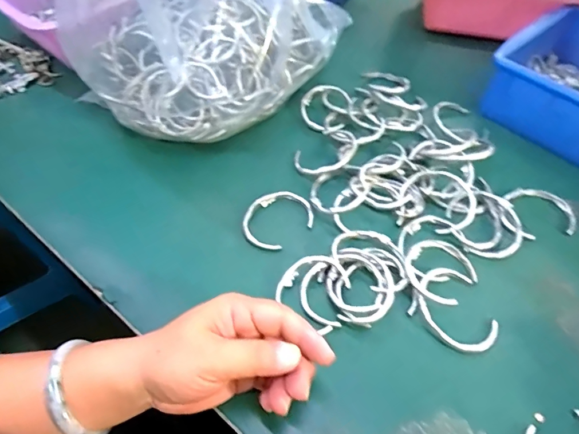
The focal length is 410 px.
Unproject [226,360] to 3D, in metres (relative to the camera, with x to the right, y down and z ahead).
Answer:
(-0.038, 0.085, 0.241)

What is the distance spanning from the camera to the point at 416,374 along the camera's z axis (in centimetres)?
30.2

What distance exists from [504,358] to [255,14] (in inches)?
16.84

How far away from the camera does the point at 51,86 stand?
0.49m

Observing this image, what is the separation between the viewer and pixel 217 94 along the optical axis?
410 mm

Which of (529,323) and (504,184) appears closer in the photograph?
(529,323)

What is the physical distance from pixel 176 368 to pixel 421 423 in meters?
0.17

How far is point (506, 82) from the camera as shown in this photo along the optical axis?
0.43 m

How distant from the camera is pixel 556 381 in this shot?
301mm

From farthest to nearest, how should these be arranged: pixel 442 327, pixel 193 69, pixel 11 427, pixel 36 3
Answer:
1. pixel 36 3
2. pixel 193 69
3. pixel 442 327
4. pixel 11 427

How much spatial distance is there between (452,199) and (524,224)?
0.07m

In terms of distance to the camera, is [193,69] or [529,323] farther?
[193,69]

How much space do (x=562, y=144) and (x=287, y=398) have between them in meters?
0.39

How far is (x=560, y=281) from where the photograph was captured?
1.149ft

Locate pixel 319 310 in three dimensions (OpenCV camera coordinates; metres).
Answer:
(0.023, 0.074, 0.326)

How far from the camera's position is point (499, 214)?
1.262ft

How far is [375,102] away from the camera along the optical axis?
0.48 metres

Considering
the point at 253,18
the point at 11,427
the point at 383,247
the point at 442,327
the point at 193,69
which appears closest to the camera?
the point at 11,427

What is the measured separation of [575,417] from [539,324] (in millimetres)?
66

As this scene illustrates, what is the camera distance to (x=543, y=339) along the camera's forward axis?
12.58 inches

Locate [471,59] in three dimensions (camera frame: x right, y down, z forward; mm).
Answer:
(260, -226, 595)

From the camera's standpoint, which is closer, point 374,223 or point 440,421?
point 440,421

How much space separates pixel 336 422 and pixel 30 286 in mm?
898
